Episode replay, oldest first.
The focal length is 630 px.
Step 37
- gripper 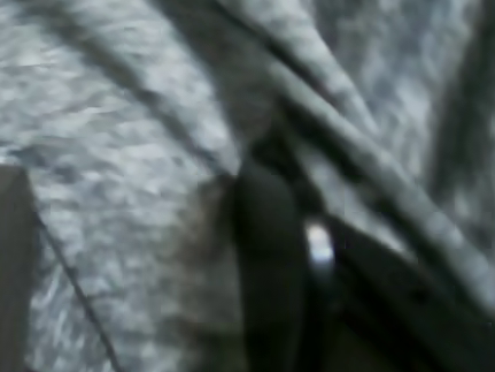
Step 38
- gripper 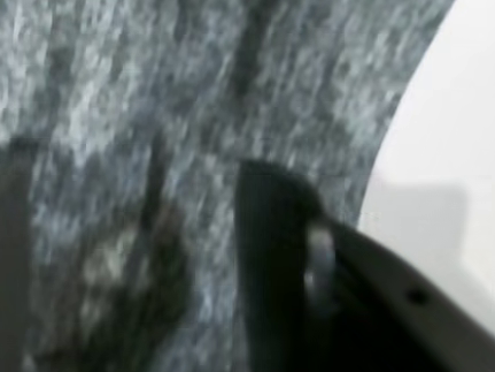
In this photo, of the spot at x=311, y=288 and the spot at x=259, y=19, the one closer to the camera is the spot at x=311, y=288.
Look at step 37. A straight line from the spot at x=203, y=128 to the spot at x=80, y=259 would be 3.3 centimetres long.
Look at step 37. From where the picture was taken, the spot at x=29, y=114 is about 11.2 centimetres away.
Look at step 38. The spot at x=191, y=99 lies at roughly 11.9 centimetres from the camera.
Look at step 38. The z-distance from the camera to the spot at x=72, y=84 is 11.5 centimetres.
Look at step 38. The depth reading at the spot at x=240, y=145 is 12.0 centimetres.
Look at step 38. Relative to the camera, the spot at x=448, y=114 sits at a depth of 13.9 centimetres.
